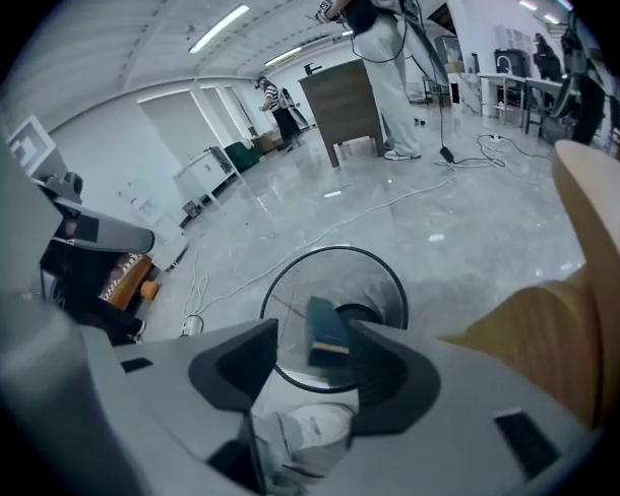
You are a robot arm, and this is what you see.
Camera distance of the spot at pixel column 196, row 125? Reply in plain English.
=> The camera is separated from the spot at pixel column 196, row 125 by 95 in.
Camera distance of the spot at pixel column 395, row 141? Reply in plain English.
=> The camera is separated from the spot at pixel column 395, row 141 by 34 in.
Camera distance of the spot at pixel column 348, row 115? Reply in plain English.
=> The camera is separated from the spot at pixel column 348, row 115 by 34 in.
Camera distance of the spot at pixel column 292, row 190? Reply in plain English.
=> The camera is separated from the spot at pixel column 292, row 190 by 47 in.
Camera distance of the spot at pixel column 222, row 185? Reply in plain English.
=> The camera is separated from the spot at pixel column 222, row 185 by 109 in.
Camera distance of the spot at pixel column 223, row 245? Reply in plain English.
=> The camera is separated from the spot at pixel column 223, row 245 by 42 in.
